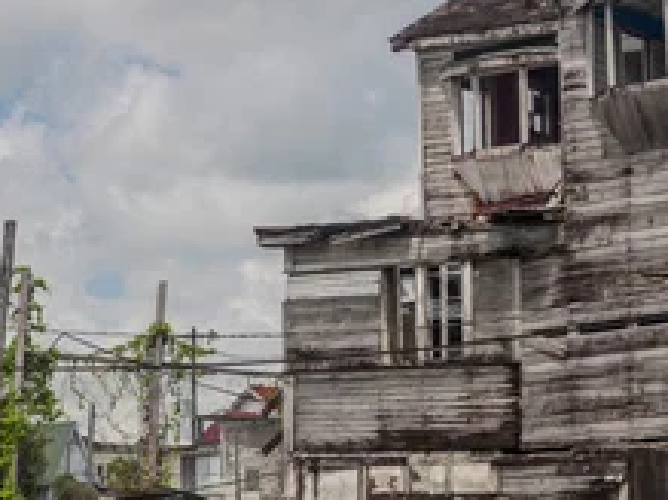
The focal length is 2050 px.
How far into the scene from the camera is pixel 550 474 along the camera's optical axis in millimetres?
31108

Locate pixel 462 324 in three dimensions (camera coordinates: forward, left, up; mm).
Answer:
(32772, -2050, -1196)

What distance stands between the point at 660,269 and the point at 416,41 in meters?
6.72

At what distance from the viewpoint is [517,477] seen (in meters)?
31.6

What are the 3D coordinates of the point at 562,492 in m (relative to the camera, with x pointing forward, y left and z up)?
(30.96, -3.46, -3.67)

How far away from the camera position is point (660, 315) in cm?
3048

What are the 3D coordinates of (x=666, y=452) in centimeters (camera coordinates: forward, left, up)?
(2925, -476, -290)

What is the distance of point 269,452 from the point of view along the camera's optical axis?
125 feet

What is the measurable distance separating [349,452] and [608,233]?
18.8ft

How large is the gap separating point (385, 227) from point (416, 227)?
0.53 m

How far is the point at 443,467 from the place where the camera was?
3233 cm

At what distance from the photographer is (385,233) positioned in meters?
33.6

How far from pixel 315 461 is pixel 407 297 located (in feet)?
10.2

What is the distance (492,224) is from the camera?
32.4m

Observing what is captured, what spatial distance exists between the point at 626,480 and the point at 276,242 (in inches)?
319

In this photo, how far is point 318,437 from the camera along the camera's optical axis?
3384 centimetres

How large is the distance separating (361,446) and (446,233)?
3.75 m

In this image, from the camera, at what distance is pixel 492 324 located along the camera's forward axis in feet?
106
